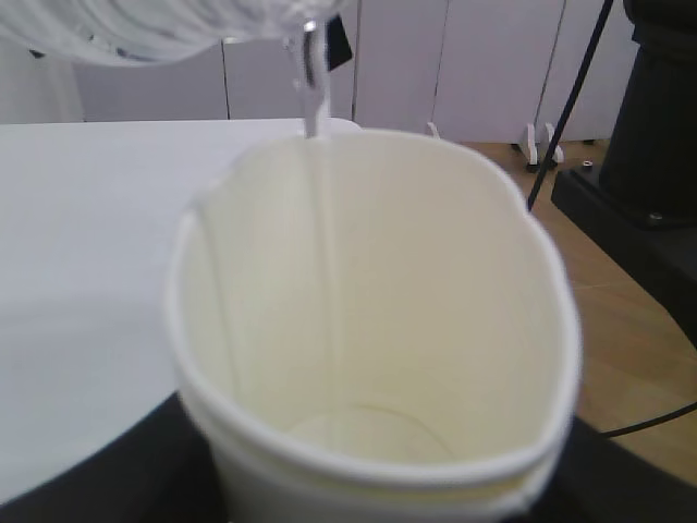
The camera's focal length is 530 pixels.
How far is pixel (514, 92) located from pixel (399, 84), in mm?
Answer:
490 mm
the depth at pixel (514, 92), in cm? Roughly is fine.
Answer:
204 cm
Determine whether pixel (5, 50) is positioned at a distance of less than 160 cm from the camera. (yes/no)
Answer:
yes
